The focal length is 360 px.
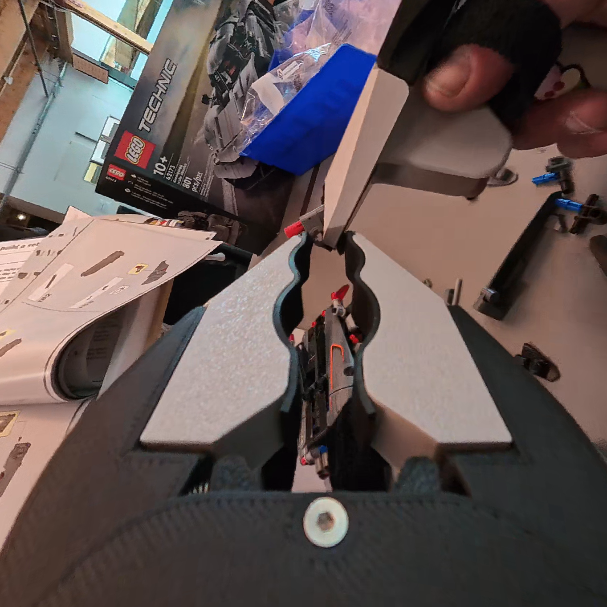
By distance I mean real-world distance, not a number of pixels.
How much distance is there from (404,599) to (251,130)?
0.523 metres

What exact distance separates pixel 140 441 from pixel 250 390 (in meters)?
0.020

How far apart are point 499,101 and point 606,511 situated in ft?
0.420

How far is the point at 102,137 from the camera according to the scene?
1.318 m

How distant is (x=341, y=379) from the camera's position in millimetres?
249

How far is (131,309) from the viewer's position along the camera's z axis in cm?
36.2

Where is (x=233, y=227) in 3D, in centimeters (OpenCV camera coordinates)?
(-11.1, -12.6, 58.1)

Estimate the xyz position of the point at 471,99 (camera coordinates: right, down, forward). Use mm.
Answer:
(58, -70, 114)

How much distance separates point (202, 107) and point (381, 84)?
0.502m

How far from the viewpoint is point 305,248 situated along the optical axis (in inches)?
4.82

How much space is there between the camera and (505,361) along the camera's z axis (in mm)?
77

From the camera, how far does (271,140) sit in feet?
1.604

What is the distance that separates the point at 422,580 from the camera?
4.6cm

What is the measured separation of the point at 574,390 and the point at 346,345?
140 millimetres

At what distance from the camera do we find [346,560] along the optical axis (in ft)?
0.159

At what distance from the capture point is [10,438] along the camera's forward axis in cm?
31.2

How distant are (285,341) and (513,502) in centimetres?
5.2

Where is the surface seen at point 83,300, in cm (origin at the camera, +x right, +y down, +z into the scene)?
(-21.7, -0.6, 37.6)
